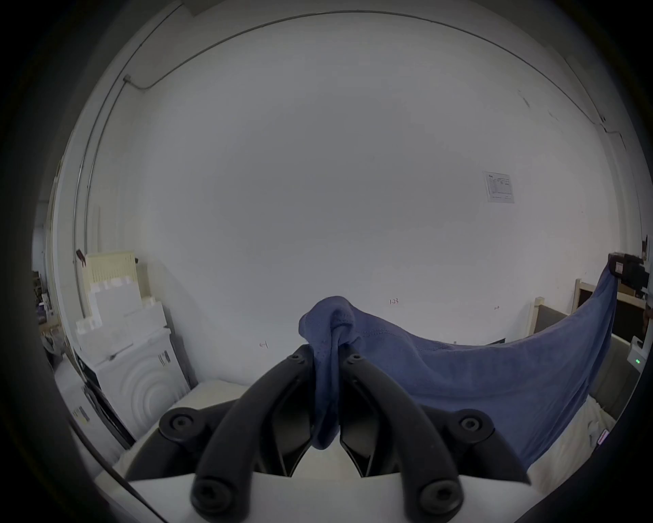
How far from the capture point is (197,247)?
2.934 ft

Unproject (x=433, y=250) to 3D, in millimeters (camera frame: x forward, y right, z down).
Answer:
(775, 471, -52)

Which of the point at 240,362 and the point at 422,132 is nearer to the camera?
the point at 422,132

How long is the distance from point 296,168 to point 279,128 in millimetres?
253

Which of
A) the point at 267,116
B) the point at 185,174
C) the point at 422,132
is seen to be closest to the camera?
the point at 422,132

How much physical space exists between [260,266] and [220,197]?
416mm

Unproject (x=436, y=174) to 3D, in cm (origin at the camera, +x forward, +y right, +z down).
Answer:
(73.6, 50.0, -40.2)

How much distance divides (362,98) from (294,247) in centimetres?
82.2

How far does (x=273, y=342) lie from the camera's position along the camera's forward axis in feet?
2.934

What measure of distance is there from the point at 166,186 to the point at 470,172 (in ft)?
5.717

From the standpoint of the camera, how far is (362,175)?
0.776 metres

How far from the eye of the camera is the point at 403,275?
0.800m

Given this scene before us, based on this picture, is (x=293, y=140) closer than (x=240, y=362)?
Yes

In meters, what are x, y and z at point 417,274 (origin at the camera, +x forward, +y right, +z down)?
(0.793, 0.401, 0.055)

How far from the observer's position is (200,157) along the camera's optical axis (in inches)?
33.18

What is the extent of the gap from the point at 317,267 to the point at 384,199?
415 mm

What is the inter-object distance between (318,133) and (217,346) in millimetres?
1251

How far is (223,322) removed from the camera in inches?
36.19

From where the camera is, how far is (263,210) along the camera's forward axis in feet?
2.741

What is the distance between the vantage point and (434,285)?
2.585 ft

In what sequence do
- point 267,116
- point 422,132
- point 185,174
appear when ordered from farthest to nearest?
1. point 185,174
2. point 267,116
3. point 422,132

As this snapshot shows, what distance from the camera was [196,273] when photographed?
909mm
